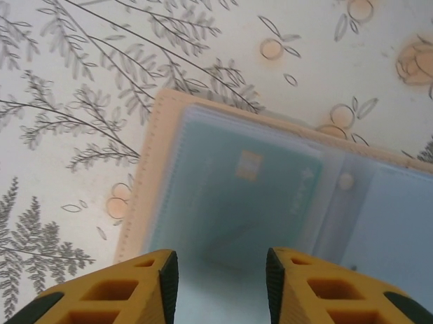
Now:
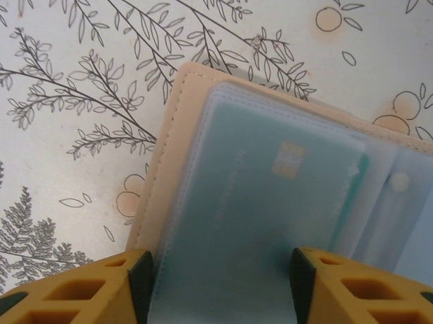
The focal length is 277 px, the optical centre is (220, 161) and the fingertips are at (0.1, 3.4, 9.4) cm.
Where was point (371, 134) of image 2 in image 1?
[321, 141]
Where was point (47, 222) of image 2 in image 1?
[52, 225]
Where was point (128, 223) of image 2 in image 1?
[117, 224]
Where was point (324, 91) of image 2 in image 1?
[271, 107]
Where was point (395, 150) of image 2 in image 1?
[343, 155]
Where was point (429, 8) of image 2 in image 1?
[355, 36]
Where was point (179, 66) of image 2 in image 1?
[155, 92]
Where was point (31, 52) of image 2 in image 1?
[38, 88]
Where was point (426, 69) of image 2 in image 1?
[356, 85]
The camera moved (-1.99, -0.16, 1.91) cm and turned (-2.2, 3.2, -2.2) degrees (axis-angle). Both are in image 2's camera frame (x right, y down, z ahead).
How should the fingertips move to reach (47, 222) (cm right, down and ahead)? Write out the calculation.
Same point in image 1: (52, 225)
Lens distortion: small
Without the rotation = (52, 225) rotated by (2.2, -3.2, 2.2) degrees = (29, 209)
Shift in x = 29 − 47 = -18 px
Pixels from centre = 29 − 220 = -191 px
Depth = (focal length × move right − pixels from centre × move ahead) / shift = (277 × (-1.99) − (-191) × 1.91) / (-18) = (-551.23 − (-364.81)) / (-18) = -186.42 / (-18) = 10.4 cm
Right of the camera = (x − centre x) × depth / focal length = (47 − 220) × 10.4 / 277 = -6.5 cm
Down from the camera = (y − centre y) × depth / focal length = (222 − 161) × 10.4 / 277 = 2.3 cm
From the fingertips = (right, down, depth) − fingertips = (-6.5, 2.3, 10.4) − (0.1, 3.4, 9.4) = (-6.6, -1.1, 1.0) cm
Between the fingers? no
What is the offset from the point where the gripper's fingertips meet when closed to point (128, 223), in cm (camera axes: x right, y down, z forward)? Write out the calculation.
Same point in image 1: (117, 224)
Lens distortion: small
Without the rotation = (117, 224) rotated by (2.2, -3.2, 2.2) degrees = (98, 210)
Shift in x = 98 − 128 = -30 px
Pixels from centre = 98 − 220 = -122 px
Depth = (focal length × move right − pixels from centre × move ahead) / shift = (277 × (-1.99) − (-122) × 1.91) / (-30) = (-551.23 − (-233.02)) / (-30) = -318.21 / (-30) = 10.6 cm
Right of the camera = (x − centre x) × depth / focal length = (128 − 220) × 10.6 / 277 = -3.5 cm
Down from the camera = (y − centre y) × depth / focal length = (223 − 161) × 10.6 / 277 = 2.4 cm
From the fingertips = (right, down, depth) − fingertips = (-3.5, 2.4, 10.6) − (0.1, 3.4, 9.4) = (-3.6, -1.0, 1.2) cm
Between the fingers? no
